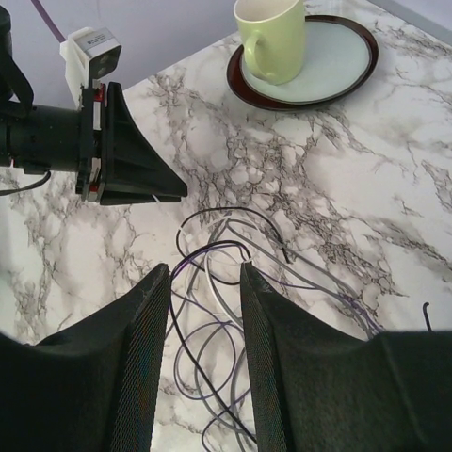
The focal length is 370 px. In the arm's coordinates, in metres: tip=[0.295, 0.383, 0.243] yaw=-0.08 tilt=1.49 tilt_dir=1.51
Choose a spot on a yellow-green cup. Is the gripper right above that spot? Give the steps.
Yellow-green cup: at (270, 24)
Spot straight below the gripper: (271, 388)
Offset right in the image ≈ 0.052 m
Offset up in the image ≈ 0.357 m
Image right, in the arm's axes = (cos(yaw), sin(yaw)) = (cos(-0.08), sin(-0.08)) = (0.997, -0.080)
Image up, in the arm's axes = (-sin(yaw), cos(yaw)) = (0.080, 0.997)
Move = offset right · image right + offset up · image up = 0.052 · (0.997, -0.080) + 0.357 · (0.080, 0.997) = (0.080, 0.352) m
New position = tip + move = (0.295, 0.383) + (0.080, 0.352) = (0.375, 0.735) m
Length of the move = √(0.080² + 0.352²) = 0.361 m
Lined up (within 0.02 m)? 0.361 ≥ 0.02, so no
